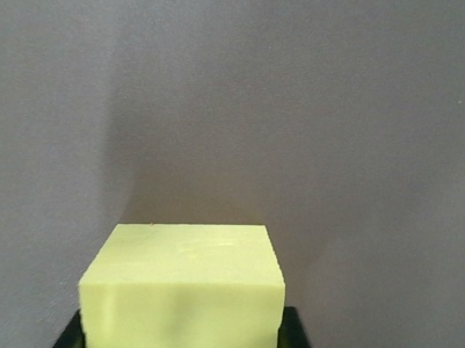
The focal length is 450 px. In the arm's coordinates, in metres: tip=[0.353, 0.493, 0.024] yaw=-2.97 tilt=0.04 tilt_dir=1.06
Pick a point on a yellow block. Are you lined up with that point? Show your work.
Yellow block: at (181, 289)
Where the gripper would land: (186, 326)
Error right in the image: about 0.001 m
Error up in the image: about 0.029 m
Image right, in the arm's axes = (cos(yaw), sin(yaw)) = (cos(-2.97), sin(-2.97)) = (-0.985, -0.171)
Image up, in the arm's axes = (-sin(yaw), cos(yaw)) = (0.171, -0.985)
Move = error right * image right + error up * image up = 0.001 * (-0.985, -0.171) + 0.029 * (0.171, -0.985) = (0.004, -0.029) m
New position = tip + move = (0.353, 0.493) + (0.004, -0.029) = (0.357, 0.464) m
Length of the move = sqrt(0.004^2 + (-0.029)^2) = 0.029 m
Lined up (within 0.02 m)? 0.029 >= 0.02, so no
